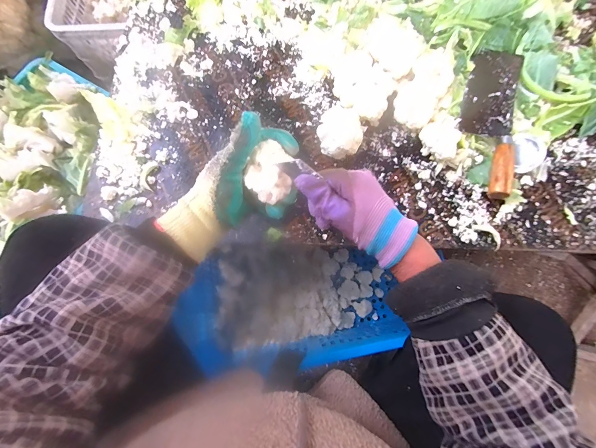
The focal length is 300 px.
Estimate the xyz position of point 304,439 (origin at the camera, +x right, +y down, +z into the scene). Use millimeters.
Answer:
(5, 166, 231)

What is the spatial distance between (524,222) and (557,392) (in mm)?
316

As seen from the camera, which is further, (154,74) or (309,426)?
(154,74)

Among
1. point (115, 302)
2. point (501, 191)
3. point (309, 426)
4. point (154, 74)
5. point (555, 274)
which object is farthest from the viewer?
point (555, 274)

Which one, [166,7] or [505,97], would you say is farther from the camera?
[166,7]

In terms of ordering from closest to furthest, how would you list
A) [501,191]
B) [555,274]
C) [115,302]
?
[115,302]
[501,191]
[555,274]

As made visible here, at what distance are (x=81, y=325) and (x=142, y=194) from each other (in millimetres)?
295

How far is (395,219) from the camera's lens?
1.008 ft

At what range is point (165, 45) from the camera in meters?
0.579

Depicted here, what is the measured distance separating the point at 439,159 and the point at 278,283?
0.481 meters

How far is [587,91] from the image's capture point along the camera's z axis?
0.519 meters

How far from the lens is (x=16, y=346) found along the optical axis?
25.6 centimetres

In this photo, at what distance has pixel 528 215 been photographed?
19.67 inches

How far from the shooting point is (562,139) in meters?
0.541

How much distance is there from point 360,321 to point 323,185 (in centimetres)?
58.2

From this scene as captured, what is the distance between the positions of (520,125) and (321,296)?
54.6cm

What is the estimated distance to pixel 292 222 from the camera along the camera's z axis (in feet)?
1.620

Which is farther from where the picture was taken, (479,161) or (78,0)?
(78,0)

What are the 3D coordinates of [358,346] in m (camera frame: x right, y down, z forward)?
(0.110, 0.221, 0.540)

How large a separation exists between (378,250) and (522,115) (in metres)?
0.461

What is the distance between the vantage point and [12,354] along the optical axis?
10.09 inches

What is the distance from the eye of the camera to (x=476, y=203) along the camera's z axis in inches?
19.80

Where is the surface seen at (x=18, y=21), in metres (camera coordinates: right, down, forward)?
(-0.779, -0.563, 0.833)
